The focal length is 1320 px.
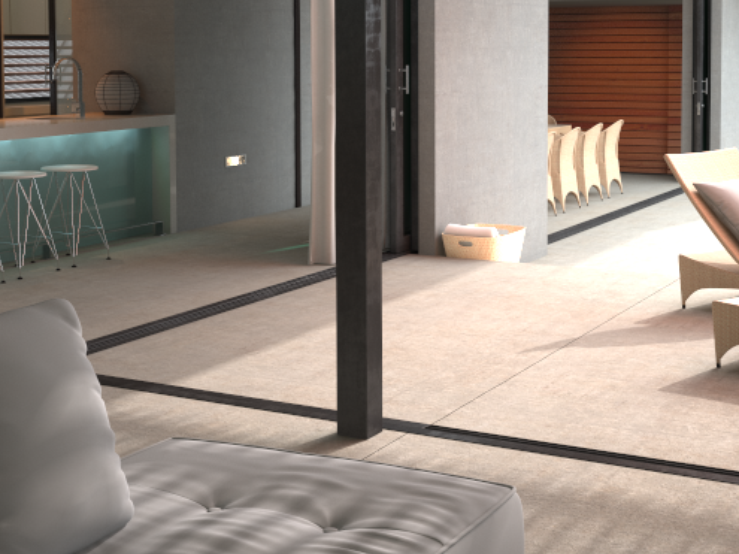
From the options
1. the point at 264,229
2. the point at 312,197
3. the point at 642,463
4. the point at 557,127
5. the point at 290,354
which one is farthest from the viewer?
the point at 557,127

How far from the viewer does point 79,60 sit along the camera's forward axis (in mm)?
10219

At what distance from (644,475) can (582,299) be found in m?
3.13

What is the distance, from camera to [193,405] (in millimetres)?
5240

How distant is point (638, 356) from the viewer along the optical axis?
20.3 feet

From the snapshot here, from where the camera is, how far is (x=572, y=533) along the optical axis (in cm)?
393

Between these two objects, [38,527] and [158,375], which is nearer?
[38,527]

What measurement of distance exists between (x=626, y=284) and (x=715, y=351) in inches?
80.5

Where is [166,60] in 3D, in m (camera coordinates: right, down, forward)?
(-1.54, -1.63, 9.83)

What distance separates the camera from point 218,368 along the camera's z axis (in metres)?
5.92

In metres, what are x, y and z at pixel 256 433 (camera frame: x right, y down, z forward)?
(-0.41, 0.56, 4.87)

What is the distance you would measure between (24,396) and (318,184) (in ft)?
19.6

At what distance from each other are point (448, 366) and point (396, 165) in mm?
3129

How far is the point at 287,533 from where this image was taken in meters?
2.78

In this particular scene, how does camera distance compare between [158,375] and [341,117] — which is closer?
[341,117]

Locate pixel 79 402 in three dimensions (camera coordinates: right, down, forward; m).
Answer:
(-0.59, 0.25, 2.70)

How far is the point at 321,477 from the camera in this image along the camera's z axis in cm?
310

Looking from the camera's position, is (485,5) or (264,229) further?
(264,229)

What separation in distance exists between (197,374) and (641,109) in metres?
16.4

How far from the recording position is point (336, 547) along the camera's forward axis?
2707 mm

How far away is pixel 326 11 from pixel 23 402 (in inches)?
238

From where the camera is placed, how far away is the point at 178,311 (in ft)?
23.2

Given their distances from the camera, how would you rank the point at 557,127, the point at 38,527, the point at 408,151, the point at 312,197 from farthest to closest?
the point at 557,127 > the point at 408,151 > the point at 312,197 > the point at 38,527
